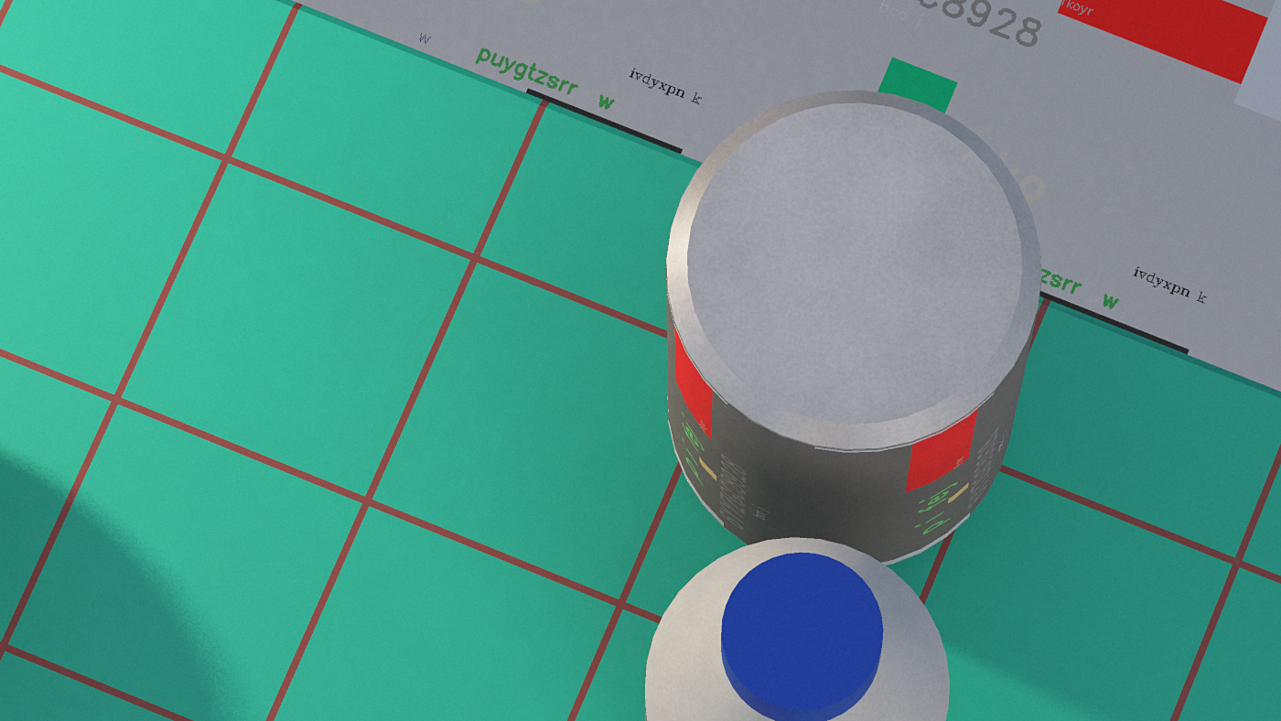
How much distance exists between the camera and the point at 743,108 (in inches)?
83.48

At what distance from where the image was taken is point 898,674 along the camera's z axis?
106.7cm

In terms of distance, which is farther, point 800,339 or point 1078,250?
point 1078,250

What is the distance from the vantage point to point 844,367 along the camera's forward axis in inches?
43.32

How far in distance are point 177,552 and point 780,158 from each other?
17.7cm

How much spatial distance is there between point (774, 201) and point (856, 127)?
0.074 ft

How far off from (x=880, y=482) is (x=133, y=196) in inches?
7.74

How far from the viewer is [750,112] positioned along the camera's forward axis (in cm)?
212.0

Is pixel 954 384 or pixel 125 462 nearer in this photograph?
pixel 954 384

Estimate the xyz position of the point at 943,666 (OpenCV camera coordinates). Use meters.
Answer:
(0.058, 0.059, 1.085)

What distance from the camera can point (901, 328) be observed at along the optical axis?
3.617 ft

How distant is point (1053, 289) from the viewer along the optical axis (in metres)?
2.100

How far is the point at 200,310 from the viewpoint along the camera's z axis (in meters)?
1.219

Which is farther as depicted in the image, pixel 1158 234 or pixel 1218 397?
pixel 1158 234

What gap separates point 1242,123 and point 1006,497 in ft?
3.052

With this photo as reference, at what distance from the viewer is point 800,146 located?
1.113m

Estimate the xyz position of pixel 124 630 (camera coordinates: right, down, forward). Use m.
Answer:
(-0.110, 0.058, 1.200)

